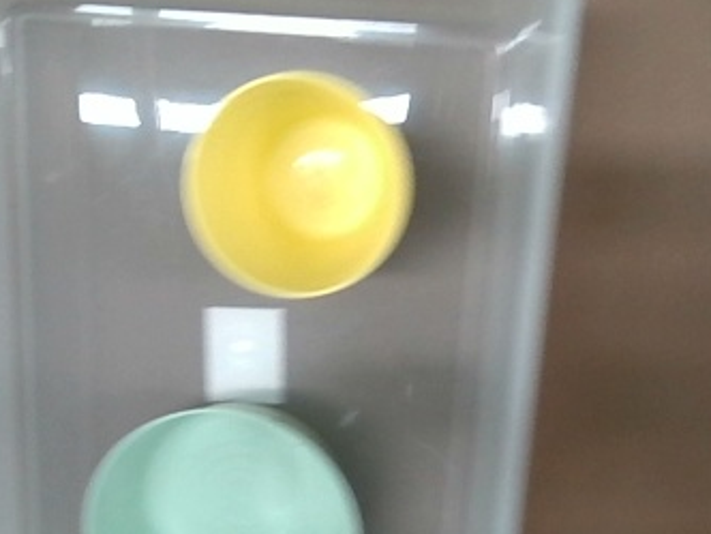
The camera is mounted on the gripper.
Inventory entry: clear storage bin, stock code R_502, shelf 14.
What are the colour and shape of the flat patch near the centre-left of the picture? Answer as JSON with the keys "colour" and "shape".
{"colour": "white", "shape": "rectangle"}
Compute the norm of the vector from the cup at (300, 183) to the bowl at (225, 532).
17.5 cm
Give me the depth of the bowl at (225, 532).
40.3 cm
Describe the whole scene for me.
A clear plastic bin is seen from above, holding a yellow cup and a mint-green bowl that is cut off by the bottom edge of the photo. A white rectangular patch lies between them, and bright reflections show near the top of the bin. A plain brown surface is visible to the right.
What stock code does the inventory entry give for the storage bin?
The stock code given is R_502.
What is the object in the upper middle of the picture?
It is a round yellow cup, seen from above.
